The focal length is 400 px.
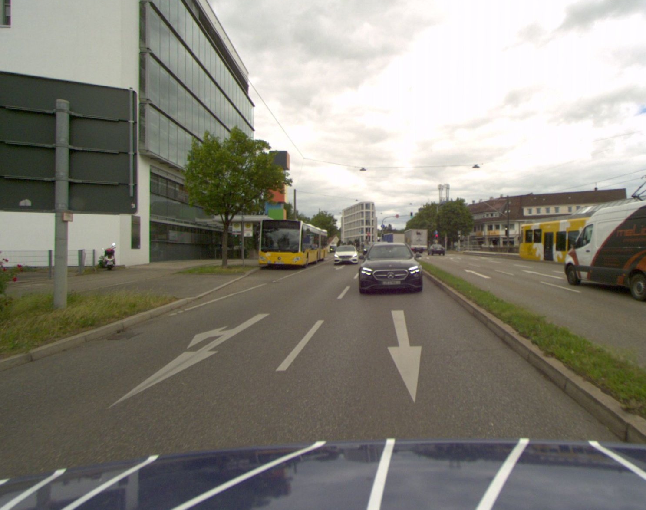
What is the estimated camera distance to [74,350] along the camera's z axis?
707 centimetres

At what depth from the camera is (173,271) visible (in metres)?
22.4

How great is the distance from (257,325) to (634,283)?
9230mm

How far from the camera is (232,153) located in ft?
74.1

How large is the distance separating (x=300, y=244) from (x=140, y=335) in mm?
17284

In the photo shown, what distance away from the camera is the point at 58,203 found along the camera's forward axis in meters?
9.73

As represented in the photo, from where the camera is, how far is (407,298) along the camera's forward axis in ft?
36.0

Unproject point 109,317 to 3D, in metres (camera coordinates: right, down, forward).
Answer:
(-4.26, 1.27, 9.16)

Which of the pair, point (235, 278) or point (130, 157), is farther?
point (235, 278)

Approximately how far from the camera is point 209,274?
20717mm

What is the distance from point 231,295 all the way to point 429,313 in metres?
7.40

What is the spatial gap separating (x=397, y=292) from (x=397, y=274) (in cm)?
51

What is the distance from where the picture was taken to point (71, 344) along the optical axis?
7329 millimetres

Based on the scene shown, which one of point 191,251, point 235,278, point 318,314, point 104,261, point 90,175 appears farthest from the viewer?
point 191,251

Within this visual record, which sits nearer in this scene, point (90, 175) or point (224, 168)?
point (90, 175)

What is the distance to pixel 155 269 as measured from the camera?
77.0 feet

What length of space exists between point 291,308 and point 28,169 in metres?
6.44

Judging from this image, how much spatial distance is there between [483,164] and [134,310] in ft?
84.1

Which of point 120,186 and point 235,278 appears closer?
point 120,186

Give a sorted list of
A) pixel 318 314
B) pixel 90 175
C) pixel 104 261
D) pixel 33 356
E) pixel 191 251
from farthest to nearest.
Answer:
pixel 191 251 > pixel 104 261 > pixel 90 175 > pixel 318 314 > pixel 33 356

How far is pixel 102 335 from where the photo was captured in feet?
25.9

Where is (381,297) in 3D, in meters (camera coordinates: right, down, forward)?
(1.84, 1.25, 11.55)

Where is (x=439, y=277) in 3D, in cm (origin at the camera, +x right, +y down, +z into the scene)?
(449, 84, 1442)
